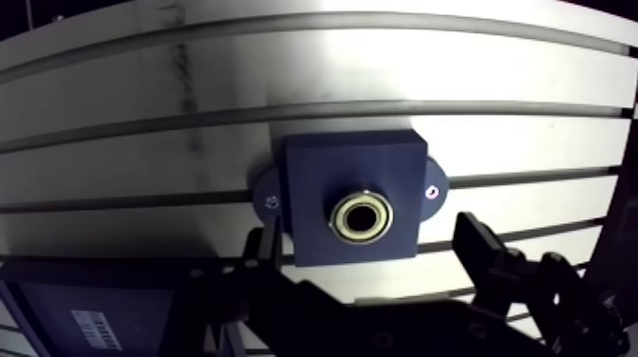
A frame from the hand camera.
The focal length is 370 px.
Operator: Actual length of the blue housing at pixel (323,171), please. I need it in mm.
Robot: 118 millimeters
Operator: Planning a pinch grasp on the blue housing at pixel (323,171): how wide is it? I need it in mm.
Robot: 76 millimeters
Operator: What depth would a depth sensor at the camera report for the blue housing at pixel (323,171)? I need it in mm.
Robot: 188 millimeters
Operator: Let me know the depth of the bearing at pixel (361,216). I need it in mm.
Robot: 196 millimeters
